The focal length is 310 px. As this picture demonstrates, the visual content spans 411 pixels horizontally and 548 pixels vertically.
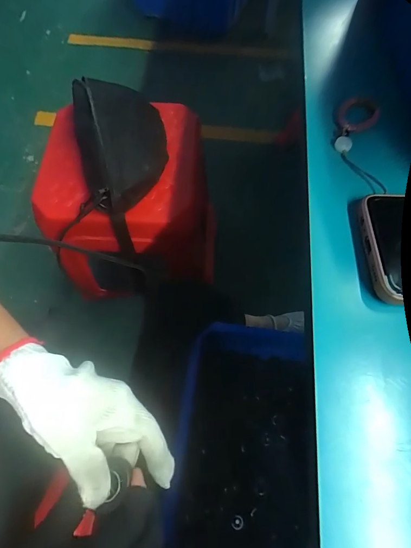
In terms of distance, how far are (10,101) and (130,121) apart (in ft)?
3.892

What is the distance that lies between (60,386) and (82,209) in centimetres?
31.4

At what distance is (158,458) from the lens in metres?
0.262

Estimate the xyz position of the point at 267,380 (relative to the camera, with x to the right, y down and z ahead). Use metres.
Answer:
(0.142, 0.246, 0.719)

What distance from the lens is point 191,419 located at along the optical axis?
672mm

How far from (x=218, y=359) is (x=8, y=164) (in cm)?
105.4

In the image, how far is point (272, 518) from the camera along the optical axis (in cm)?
59.9

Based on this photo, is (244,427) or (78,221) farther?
(244,427)

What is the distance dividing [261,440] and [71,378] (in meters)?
0.525

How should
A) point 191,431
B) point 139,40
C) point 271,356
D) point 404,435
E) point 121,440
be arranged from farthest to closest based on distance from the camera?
point 139,40, point 271,356, point 191,431, point 404,435, point 121,440

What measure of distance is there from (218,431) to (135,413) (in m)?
0.467

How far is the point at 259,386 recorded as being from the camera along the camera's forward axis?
71.4cm

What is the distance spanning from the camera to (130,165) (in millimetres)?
480

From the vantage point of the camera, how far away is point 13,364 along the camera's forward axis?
0.240m

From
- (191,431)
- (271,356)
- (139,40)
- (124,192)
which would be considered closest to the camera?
(124,192)

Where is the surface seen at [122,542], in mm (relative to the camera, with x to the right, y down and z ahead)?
(-56, 180, 209)

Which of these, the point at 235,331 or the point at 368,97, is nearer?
the point at 368,97

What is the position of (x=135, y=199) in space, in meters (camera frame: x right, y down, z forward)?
(-0.114, -0.122, 0.510)

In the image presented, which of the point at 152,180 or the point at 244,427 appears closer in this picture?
the point at 152,180

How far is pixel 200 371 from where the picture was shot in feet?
2.437

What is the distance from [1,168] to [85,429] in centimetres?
125.5

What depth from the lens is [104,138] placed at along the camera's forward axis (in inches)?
18.75

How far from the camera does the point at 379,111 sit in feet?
0.901
